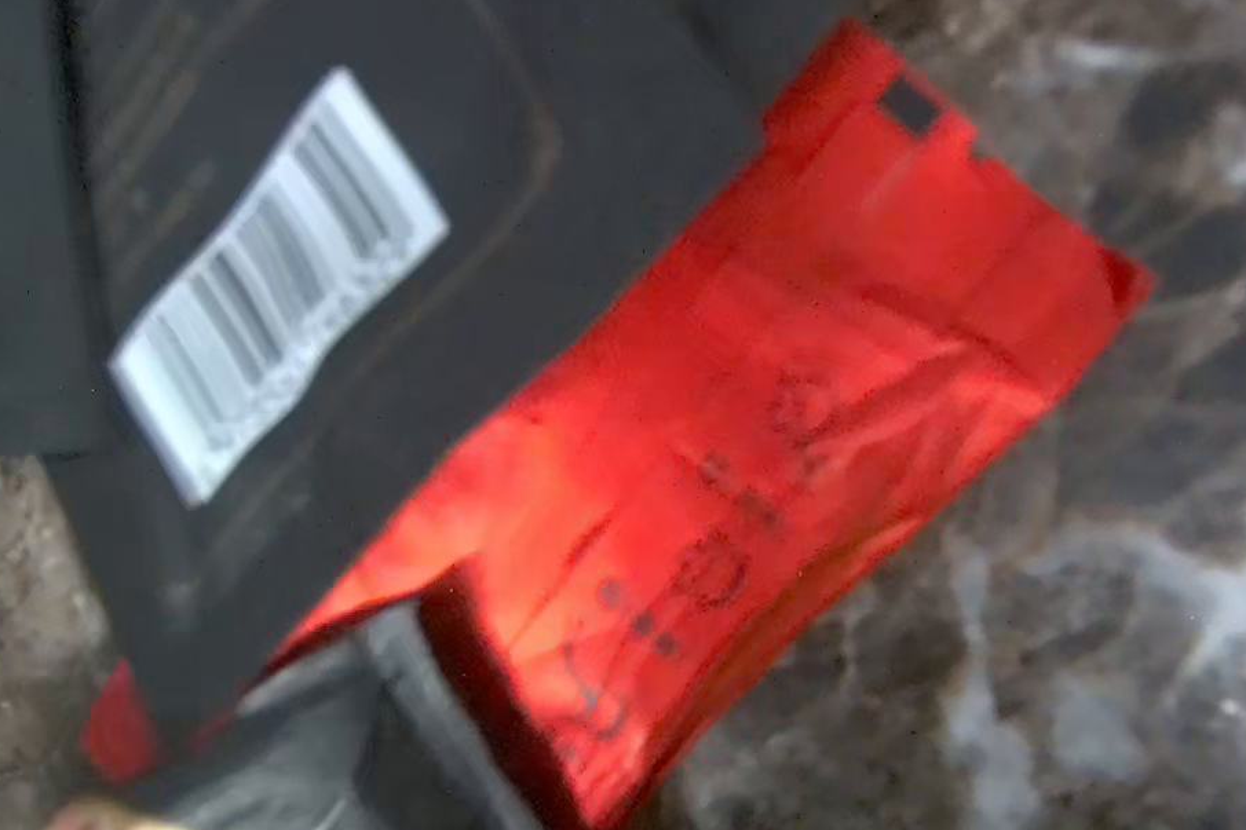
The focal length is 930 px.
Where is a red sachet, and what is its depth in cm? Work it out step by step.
Position in the image: (876, 313)
Endpoints: (581, 339), (852, 586)
Span in pixels = sqrt((852 - 581)^2 + (586 - 339)^2) = 367 px
Physical span ≈ 2.9 cm
Distance from the camera = focal length * physical span / span in pixels = 930 * 2.9 / 367 = 7.3 cm
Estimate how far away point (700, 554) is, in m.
0.077
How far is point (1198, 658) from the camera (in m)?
0.078
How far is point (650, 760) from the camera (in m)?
0.082
